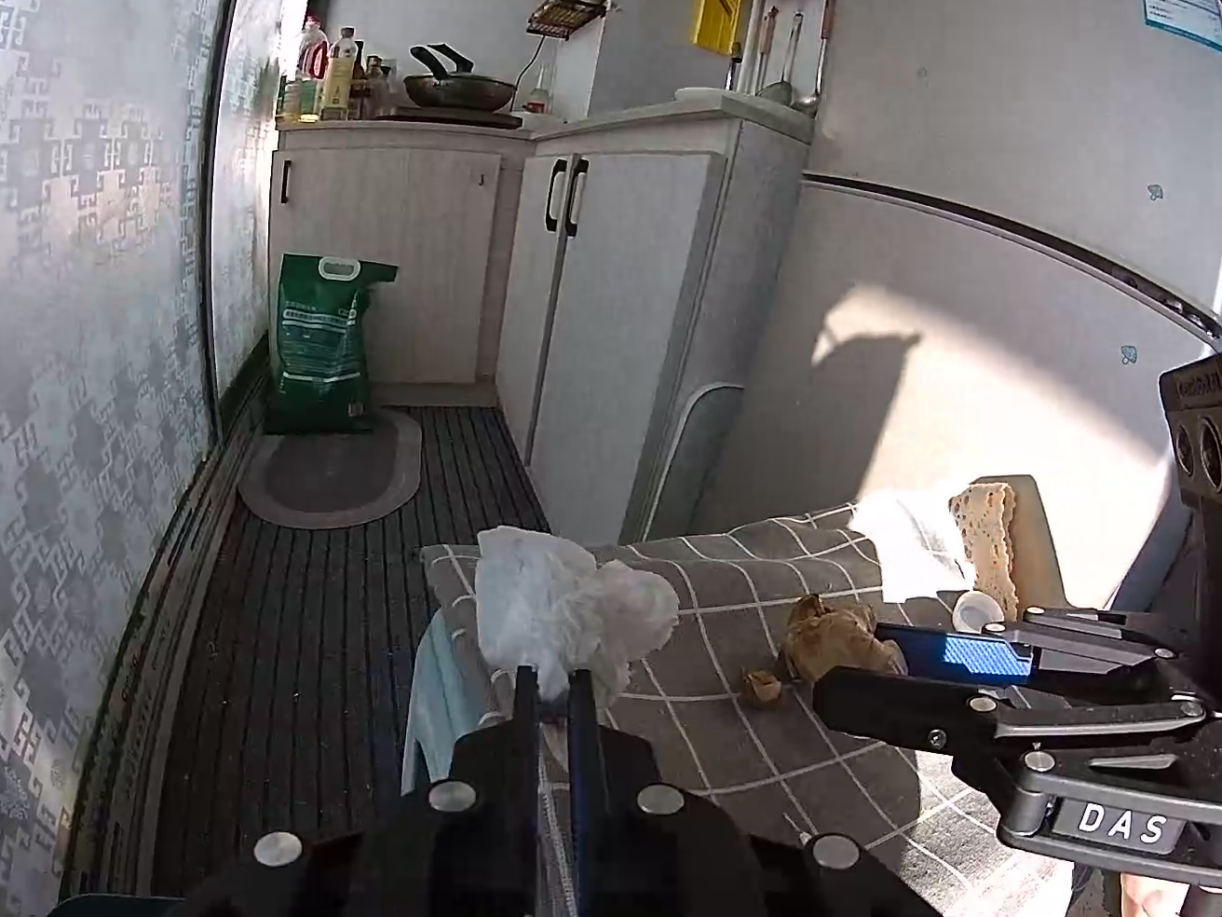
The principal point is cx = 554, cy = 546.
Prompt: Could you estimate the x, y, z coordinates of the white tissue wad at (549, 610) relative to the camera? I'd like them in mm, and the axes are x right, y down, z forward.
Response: (-1, 15, 125)

